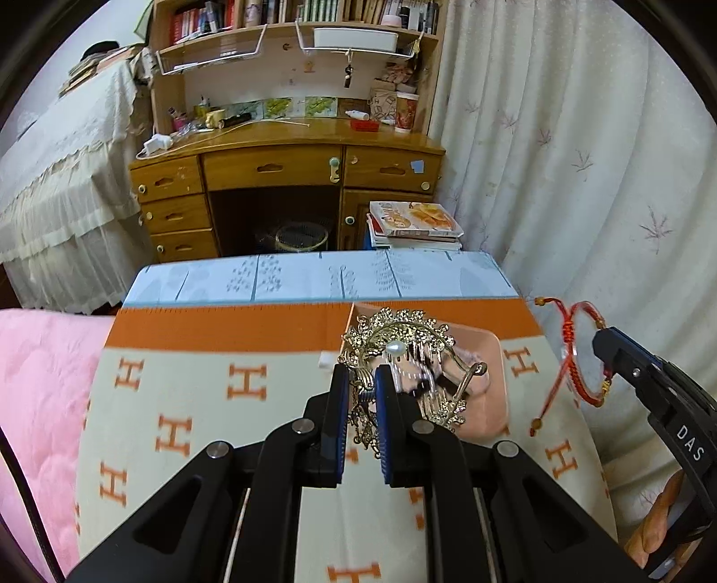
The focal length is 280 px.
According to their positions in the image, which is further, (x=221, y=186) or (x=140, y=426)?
(x=221, y=186)

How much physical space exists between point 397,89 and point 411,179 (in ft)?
1.772

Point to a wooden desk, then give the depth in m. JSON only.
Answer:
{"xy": [278, 166], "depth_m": 0.813}

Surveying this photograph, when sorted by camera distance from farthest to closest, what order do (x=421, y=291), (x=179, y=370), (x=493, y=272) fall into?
(x=493, y=272), (x=421, y=291), (x=179, y=370)

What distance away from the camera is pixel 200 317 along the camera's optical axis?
33.1 centimetres

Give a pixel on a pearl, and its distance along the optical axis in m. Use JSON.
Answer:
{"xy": [398, 345], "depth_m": 0.129}

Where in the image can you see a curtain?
(583,157)

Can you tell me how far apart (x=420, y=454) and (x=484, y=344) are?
0.883 feet

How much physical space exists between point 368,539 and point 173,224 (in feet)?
3.819

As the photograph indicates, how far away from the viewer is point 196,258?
1027 millimetres

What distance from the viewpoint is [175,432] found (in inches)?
8.77

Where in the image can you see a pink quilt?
[40,380]

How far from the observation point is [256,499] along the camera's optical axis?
0.151 ft

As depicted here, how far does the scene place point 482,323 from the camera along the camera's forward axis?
14.36 inches

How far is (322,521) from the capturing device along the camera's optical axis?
0.616ft

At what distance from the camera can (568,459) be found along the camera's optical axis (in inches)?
8.69

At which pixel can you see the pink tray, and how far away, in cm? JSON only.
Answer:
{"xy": [497, 372], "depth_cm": 26.6}

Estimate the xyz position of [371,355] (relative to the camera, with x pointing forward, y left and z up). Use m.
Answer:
(0.125, -0.007, -0.024)

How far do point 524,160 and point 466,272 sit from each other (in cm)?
35.0

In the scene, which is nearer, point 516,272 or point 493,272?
point 493,272

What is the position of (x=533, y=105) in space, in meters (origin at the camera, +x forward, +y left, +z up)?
(0.397, -0.395, 0.443)

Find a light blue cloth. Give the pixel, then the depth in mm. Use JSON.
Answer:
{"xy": [313, 278], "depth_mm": 401}

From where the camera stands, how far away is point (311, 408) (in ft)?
0.289
